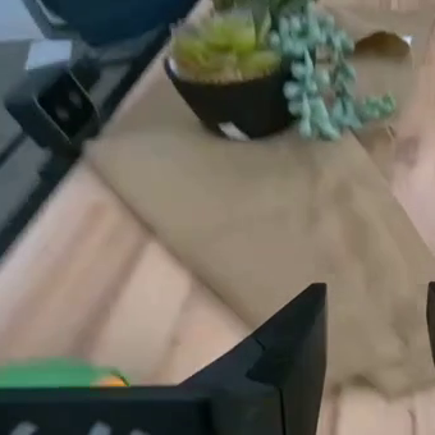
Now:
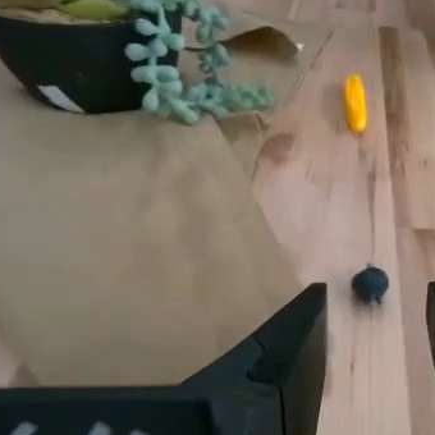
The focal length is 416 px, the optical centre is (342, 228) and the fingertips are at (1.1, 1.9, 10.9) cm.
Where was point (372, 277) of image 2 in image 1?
out of view
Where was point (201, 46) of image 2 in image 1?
[331, 65]
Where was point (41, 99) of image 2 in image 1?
[219, 134]
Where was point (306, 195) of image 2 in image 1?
out of view
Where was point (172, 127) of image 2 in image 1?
[320, 145]
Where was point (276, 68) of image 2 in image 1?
[390, 65]
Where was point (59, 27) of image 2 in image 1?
[236, 84]
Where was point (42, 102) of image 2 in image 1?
[220, 136]
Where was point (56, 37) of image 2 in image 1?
[234, 90]
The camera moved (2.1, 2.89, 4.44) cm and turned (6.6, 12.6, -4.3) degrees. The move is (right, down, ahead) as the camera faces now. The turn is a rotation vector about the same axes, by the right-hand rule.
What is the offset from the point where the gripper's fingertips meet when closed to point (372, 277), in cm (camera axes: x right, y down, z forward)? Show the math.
Match in image 1: out of view, so can't triangulate
Depth by eye ≈ 16.5 cm
Right of the camera = (x - centre x) × depth / focal length = (372 - 342) × 16.5 / 416 = 1.2 cm
Down from the camera = (y - centre y) × depth / focal length = (277 - 228) × 16.5 / 416 = 1.9 cm
Offset = (right, down, depth) - fingertips = (1.2, 1.9, 16.5) - (1.1, 1.9, 10.9) = (0.1, 0.0, 5.6) cm
Between the fingers? no
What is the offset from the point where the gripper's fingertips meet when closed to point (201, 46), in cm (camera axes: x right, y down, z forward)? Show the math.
Match in image 1: (331, 65)
Lens distortion: small
Corrected for the turn = (331, 65) rotated by (-6.6, -12.6, 4.3) degrees = (250, 111)
Shift in y = 111 - 46 = 65 px
Pixels from centre = 111 - 228 = -117 px
Depth = (focal length × move down - pixels from centre × move ahead) / shift = (416 × 2.89 - (-117) × 4.44) / 65 = (1202.24 - (-519.48)) / 65 = 1721.72 / 65 = 26.5 cm
Right of the camera ≈ -9.1 cm
Down from the camera ≈ -11.7 cm
Offset = (right, down, depth) - fingertips = (-9.1, -11.7, 26.5) - (1.1, 1.9, 10.9) = (-10.2, -13.6, 15.6) cm
Between the fingers? no
